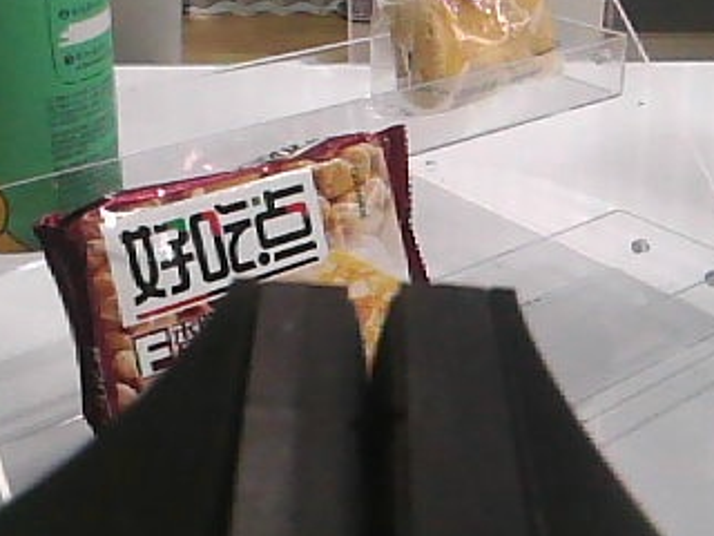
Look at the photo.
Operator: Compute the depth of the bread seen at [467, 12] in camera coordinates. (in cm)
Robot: Close to 48.2 cm.
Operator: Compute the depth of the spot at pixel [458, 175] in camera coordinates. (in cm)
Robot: Approximately 70.8 cm.
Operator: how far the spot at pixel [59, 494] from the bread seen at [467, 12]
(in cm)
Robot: roughly 42.8 cm
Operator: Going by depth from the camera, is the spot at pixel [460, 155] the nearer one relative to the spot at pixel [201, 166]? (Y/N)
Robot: N
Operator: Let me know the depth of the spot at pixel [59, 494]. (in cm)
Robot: It's roughly 8.0 cm from the lens.
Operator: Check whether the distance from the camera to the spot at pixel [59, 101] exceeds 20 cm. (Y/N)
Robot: Y
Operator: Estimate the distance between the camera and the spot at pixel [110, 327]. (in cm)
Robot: About 35.5 cm from the camera.
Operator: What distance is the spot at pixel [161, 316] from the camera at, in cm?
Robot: The camera is 36.2 cm from the spot at pixel [161, 316].
